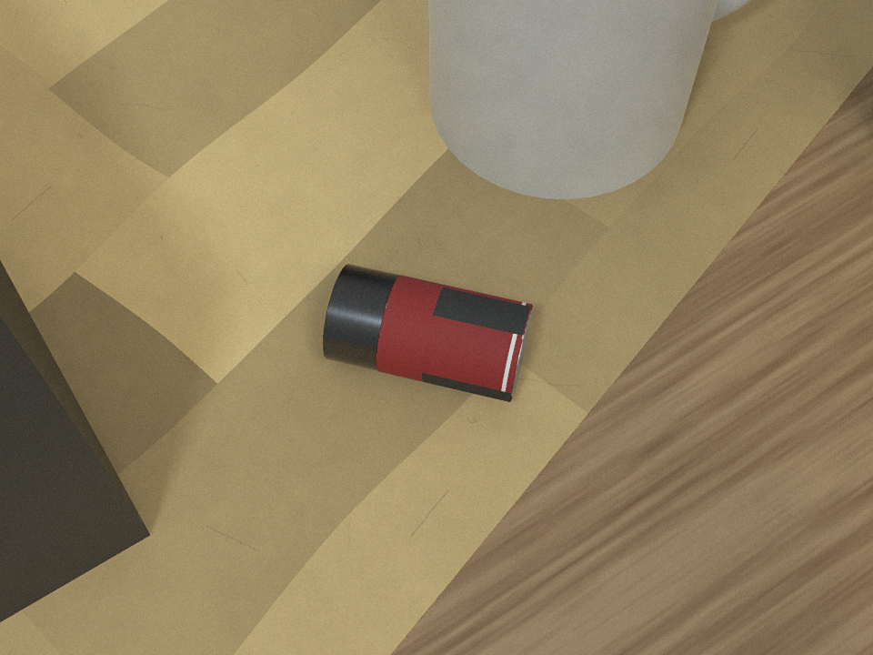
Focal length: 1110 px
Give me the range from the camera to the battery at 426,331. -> approximately 0.276 metres
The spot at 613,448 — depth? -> approximately 0.288 metres
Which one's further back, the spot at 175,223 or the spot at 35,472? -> the spot at 175,223
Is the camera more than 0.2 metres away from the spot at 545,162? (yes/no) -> yes
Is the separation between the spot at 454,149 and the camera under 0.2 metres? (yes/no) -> no
